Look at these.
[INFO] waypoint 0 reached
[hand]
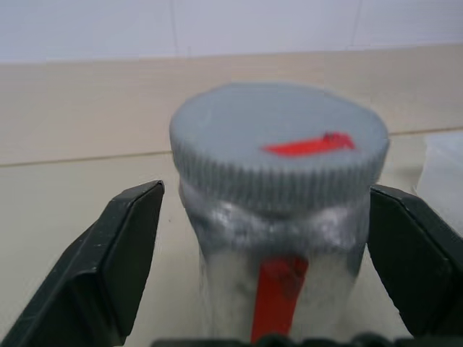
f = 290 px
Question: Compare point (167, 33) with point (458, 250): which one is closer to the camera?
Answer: point (458, 250)

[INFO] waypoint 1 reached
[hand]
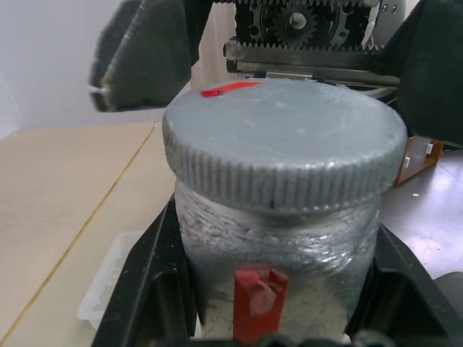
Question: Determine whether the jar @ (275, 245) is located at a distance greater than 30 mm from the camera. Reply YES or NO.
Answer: YES

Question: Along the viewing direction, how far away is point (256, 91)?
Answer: 67 mm

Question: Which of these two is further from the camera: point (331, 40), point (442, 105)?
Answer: point (331, 40)

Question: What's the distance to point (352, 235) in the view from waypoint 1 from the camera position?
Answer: 55 mm

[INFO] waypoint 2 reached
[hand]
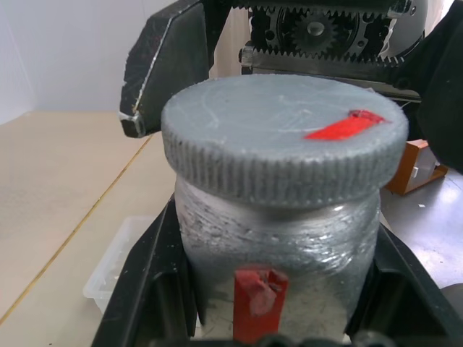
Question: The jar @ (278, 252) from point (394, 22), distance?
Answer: 89 mm

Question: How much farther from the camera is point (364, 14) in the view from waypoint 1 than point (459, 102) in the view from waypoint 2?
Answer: 31 mm

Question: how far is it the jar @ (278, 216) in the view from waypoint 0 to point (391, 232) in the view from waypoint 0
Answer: 38 mm

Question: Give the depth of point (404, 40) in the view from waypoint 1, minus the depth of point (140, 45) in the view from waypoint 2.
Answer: 24 mm

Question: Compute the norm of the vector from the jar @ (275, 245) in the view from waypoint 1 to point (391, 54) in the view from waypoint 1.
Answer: 81 mm

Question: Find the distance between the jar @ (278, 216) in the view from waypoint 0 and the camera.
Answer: 60 mm

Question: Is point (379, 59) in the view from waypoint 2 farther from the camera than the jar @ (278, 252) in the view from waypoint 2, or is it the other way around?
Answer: point (379, 59) in the view from waypoint 2

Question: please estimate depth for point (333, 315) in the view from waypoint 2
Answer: 61 mm

